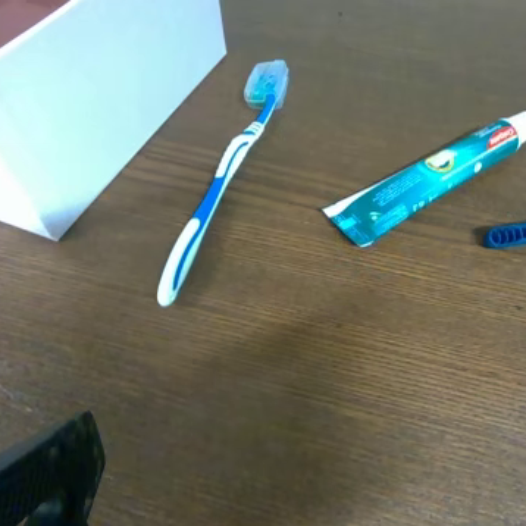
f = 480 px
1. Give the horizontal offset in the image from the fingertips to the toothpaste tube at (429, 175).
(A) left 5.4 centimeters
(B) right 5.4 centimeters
B
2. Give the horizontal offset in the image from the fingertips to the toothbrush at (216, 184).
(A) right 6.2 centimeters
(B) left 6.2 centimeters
B
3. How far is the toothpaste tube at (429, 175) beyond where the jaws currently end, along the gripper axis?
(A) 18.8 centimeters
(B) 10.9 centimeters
A
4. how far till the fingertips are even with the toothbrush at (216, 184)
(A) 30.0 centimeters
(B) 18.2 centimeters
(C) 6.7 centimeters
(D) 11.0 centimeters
B
